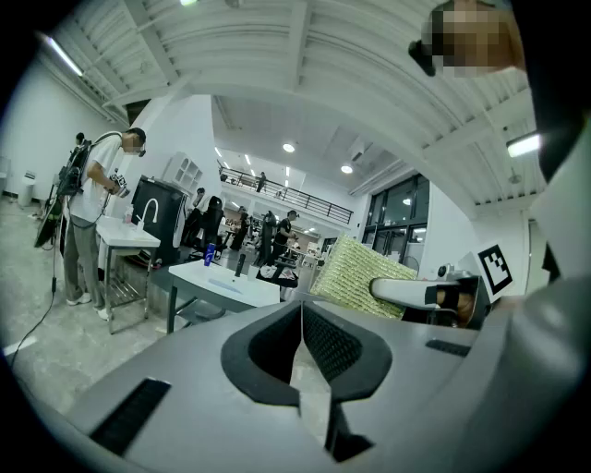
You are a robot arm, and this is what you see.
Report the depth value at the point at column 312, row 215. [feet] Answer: 21.9
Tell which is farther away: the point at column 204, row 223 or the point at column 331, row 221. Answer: point at column 331, row 221
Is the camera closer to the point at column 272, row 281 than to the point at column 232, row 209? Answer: yes
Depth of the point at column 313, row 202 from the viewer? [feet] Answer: 22.7
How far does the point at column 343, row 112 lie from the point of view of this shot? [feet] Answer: 3.9
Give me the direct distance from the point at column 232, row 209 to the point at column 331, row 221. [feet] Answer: 16.0
